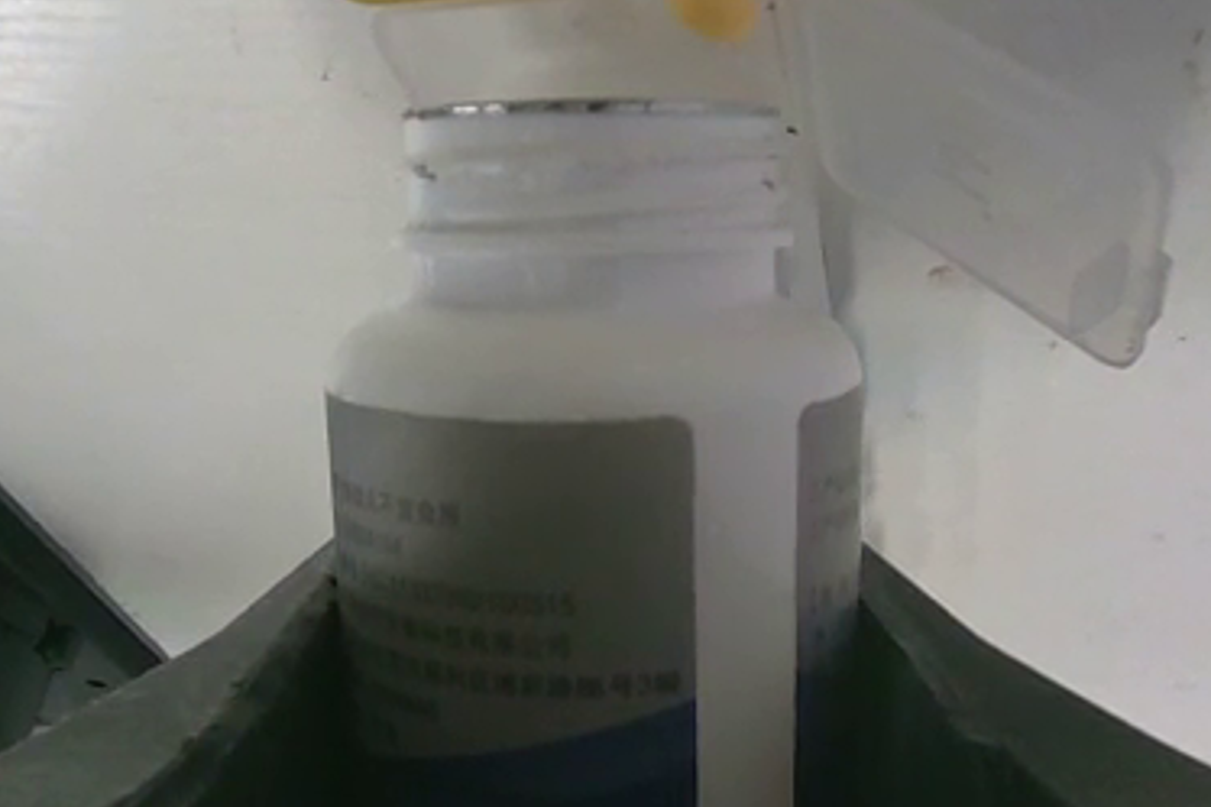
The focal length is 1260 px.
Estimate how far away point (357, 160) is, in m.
0.169
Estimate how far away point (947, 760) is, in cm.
8.9
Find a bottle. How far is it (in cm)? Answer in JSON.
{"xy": [600, 439], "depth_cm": 9.8}
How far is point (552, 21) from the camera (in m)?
0.145
